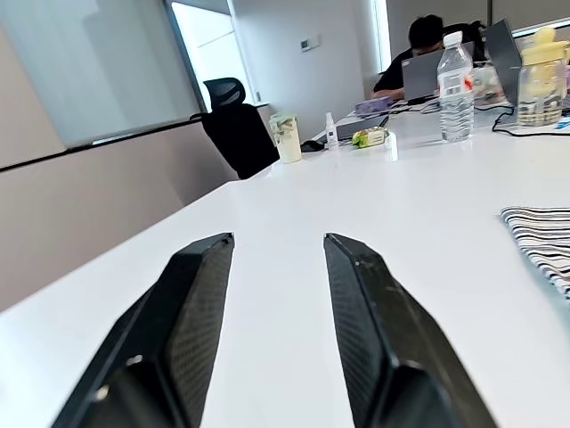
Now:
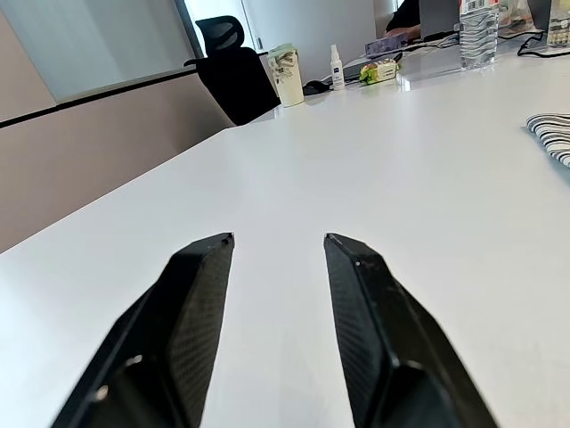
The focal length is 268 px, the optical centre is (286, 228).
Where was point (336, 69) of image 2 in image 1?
[331, 133]
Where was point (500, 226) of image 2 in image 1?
[482, 314]
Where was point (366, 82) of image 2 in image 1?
[358, 146]
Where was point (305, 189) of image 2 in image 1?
[311, 259]
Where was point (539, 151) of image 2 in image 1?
[511, 242]
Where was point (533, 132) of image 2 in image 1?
[506, 222]
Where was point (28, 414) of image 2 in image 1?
out of view
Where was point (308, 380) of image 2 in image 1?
out of view
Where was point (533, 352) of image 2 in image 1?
out of view
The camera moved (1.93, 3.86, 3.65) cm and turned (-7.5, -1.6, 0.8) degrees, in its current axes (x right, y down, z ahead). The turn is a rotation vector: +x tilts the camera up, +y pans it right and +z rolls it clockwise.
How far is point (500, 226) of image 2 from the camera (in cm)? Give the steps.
Match in image 1: (482, 314)
Lens distortion: small
Without the rotation = (482, 314) rotated by (7.5, 1.6, -0.8) degrees = (488, 275)
Parallax in y = 275 - 226 = 49 px
Pixels from centre = 275 - 228 = 47 px
Depth = (focal length × move down - pixels from centre × move ahead) / parallax = (268 × 3.86 - 47 × 3.65) / 49 = (1034.48 - 171.55) / 49 = 862.93 / 49 = 17.6 cm
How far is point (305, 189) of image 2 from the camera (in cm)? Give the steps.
Match in image 1: (311, 259)
Lens distortion: small
Without the rotation = (311, 259) rotated by (7.5, 1.6, -0.8) degrees = (319, 223)
Parallax in y = 223 - 189 = 34 px
Pixels from centre = 223 - 228 = -5 px
Depth = (focal length × move down - pixels from centre × move ahead) / parallax = (268 × 3.86 - (-5) × 3.65) / 34 = (1034.48 - (-18.25)) / 34 = 1052.73 / 34 = 31.0 cm
